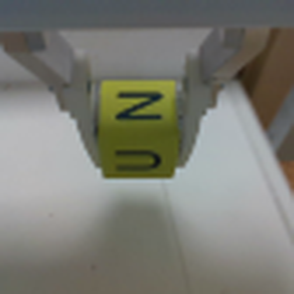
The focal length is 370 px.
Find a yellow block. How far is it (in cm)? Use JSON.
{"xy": [138, 131], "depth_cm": 17.5}
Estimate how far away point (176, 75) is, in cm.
30.2
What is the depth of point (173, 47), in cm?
28.0
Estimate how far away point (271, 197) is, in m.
0.243
